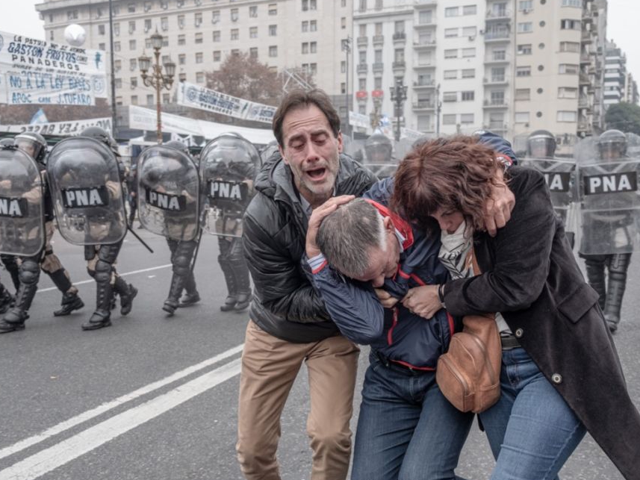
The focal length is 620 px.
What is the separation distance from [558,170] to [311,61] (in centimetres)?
7105

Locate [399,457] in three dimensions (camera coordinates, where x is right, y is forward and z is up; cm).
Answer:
(28, 213, -76)

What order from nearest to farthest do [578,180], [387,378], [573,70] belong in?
[387,378]
[578,180]
[573,70]

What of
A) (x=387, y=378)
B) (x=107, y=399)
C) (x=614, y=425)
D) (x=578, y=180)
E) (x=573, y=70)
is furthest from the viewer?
(x=573, y=70)

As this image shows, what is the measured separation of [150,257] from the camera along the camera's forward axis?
11.8 meters

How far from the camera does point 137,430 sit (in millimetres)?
3595

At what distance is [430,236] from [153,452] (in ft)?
6.96

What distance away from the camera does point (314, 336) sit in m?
2.53

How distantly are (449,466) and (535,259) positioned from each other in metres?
0.74

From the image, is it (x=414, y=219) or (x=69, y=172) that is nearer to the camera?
(x=414, y=219)

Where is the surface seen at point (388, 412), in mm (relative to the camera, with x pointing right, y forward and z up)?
(244, 2185, -613)

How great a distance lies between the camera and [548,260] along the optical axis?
1.88m

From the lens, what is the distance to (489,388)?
6.29ft

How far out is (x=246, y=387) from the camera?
258 cm

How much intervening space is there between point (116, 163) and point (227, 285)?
1955 millimetres

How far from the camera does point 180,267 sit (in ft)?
22.3

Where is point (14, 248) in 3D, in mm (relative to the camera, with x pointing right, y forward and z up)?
(-3023, 6167, -89)

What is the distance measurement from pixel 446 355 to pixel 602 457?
5.87 feet

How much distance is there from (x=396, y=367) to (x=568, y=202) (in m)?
4.71

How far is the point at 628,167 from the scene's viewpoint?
5.68 metres

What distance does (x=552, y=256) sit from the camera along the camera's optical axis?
77.2 inches

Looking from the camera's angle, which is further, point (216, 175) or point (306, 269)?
point (216, 175)

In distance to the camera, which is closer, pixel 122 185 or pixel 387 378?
pixel 387 378
